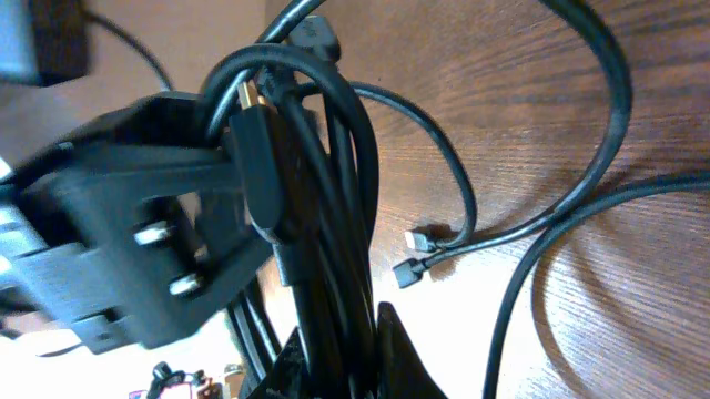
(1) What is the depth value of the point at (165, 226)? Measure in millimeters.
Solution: 106 mm
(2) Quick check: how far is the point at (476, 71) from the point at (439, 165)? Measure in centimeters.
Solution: 6.1 cm
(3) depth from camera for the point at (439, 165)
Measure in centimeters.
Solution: 23.2 cm
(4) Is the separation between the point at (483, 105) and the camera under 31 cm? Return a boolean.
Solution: true
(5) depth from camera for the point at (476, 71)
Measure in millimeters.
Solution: 201 mm
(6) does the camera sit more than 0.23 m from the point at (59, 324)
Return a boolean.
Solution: false
